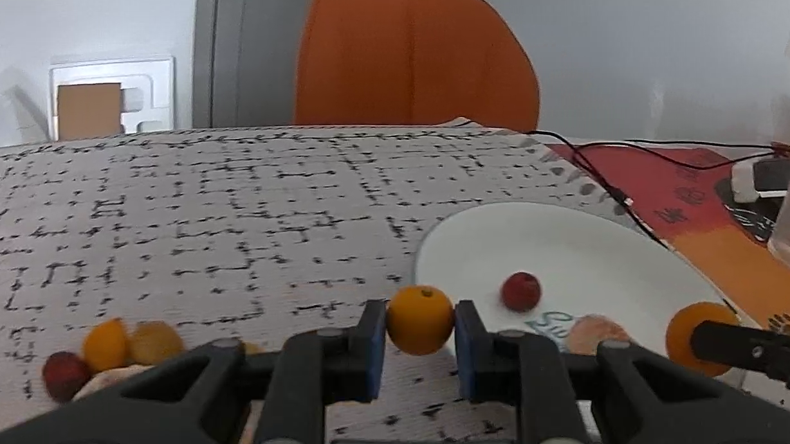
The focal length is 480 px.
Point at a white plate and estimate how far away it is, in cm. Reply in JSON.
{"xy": [556, 232], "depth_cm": 33.7}
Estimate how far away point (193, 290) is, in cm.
24.7
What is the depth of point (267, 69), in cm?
159.3
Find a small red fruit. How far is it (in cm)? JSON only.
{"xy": [521, 292], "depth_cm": 28.1}
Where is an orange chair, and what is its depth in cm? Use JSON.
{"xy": [415, 59], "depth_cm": 82.6}
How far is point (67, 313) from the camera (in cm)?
20.4
